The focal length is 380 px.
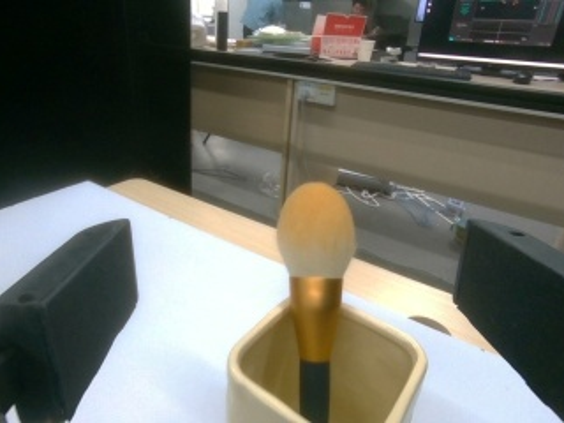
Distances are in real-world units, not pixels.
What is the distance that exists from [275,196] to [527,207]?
4.008ft

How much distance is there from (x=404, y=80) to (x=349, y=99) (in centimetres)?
58.1

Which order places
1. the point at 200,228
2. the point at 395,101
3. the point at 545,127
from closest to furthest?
the point at 200,228 < the point at 545,127 < the point at 395,101

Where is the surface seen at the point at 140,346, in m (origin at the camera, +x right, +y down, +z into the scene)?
(-0.123, 0.117, 0.325)

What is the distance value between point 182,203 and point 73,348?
1.806 feet

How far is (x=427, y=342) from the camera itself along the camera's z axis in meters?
0.358

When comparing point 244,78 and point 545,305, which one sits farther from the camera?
point 244,78

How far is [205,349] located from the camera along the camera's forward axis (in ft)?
1.074

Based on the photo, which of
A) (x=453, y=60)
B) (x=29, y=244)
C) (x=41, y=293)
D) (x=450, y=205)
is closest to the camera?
(x=41, y=293)

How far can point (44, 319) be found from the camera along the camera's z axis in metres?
0.059

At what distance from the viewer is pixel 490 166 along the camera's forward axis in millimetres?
1377

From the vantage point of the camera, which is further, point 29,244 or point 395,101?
point 395,101

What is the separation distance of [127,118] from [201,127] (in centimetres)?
52.7

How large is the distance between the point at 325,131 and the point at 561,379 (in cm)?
163.1

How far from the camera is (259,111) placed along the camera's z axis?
1.739 metres

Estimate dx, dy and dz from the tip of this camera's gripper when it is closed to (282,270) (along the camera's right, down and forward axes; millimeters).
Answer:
(-2, 61, 328)

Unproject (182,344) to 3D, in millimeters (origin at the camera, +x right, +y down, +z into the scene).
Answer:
(-88, 117, 331)

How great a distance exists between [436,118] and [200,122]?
1134mm

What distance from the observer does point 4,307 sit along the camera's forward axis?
0.189 feet

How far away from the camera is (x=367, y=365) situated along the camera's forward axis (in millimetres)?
225

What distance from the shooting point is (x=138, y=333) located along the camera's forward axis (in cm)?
33.7

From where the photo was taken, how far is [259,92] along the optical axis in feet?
5.564

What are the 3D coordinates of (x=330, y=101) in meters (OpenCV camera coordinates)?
(0.192, -0.442, 1.552)

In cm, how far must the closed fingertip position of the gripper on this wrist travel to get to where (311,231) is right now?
9.5

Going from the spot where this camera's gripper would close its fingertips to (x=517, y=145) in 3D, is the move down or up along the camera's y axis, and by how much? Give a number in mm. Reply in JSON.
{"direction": "up", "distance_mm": 224}

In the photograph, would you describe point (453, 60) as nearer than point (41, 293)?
No

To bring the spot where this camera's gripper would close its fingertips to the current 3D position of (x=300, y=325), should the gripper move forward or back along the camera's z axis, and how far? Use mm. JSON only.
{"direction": "forward", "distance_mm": 99}
